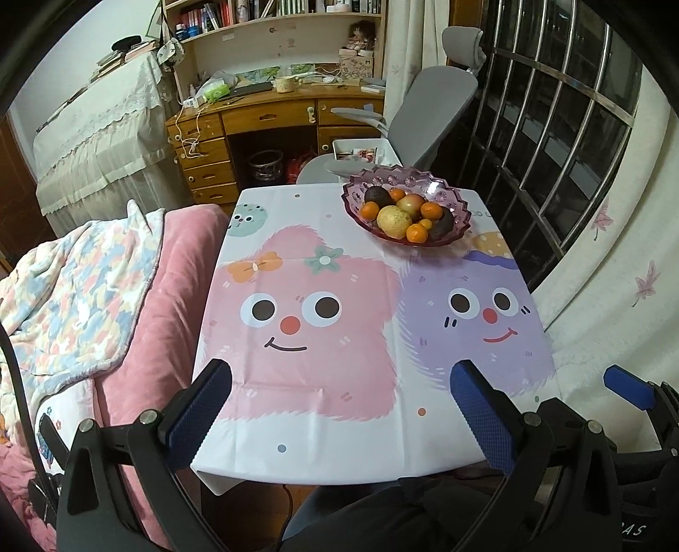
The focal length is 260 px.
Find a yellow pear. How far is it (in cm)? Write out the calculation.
Location: (395, 221)
Opposite edges: (378, 213), (406, 229)
Span in pixels = √((406 − 378)² + (229 − 213)²) = 32 px
Real span ≈ 6.1 cm
Distance = focal length × real span / span in pixels = 260 × 6.1 / 32 = 49.6 cm
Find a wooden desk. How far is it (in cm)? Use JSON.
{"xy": [263, 119], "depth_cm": 107.4}
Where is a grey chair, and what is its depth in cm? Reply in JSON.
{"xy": [429, 111], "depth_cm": 67.4}
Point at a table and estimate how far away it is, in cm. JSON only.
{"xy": [323, 408], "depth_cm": 35.3}
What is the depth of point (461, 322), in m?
0.426
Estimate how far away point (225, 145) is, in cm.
116.0
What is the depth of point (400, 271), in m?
0.488
